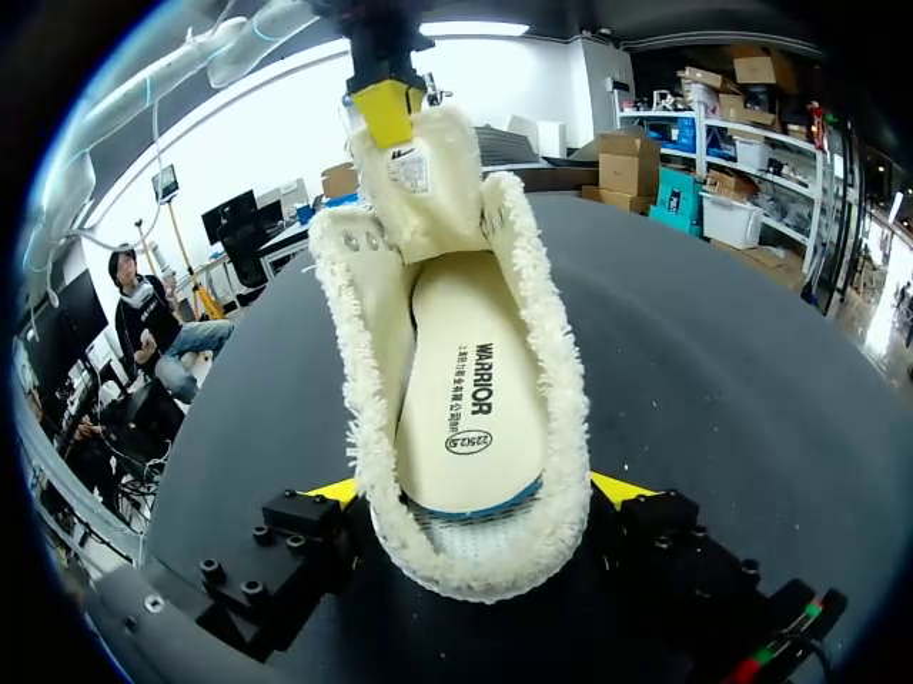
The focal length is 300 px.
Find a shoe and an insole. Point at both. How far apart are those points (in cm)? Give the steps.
Shoe: at (464, 395), depth: about 11.9 cm
Insole: at (471, 435), depth: about 10.5 cm
Difference in the image plane: about 1.3 cm
Depth difference = 11.9 - 10.5 = 1.4 cm
Distance = sqrt(difference in the image plane^2 + depth difference^2) = sqrt(1.3^2 + 1.4^2) = 1.9 cm
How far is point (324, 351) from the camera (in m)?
0.210
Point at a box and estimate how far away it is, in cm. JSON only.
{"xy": [629, 156], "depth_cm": 132.0}
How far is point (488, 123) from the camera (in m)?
2.219
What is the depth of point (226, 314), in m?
2.322
